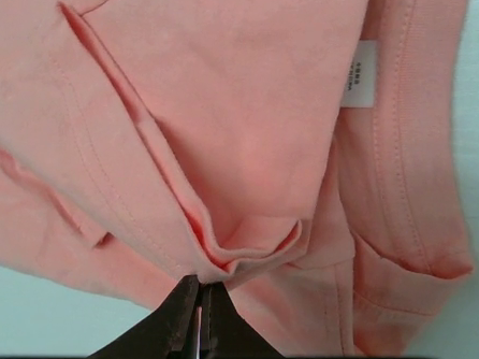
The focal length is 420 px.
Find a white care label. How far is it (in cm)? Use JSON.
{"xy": [359, 91], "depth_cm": 16.9}
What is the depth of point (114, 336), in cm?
27.6
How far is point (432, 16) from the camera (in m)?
0.152
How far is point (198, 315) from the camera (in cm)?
10.9
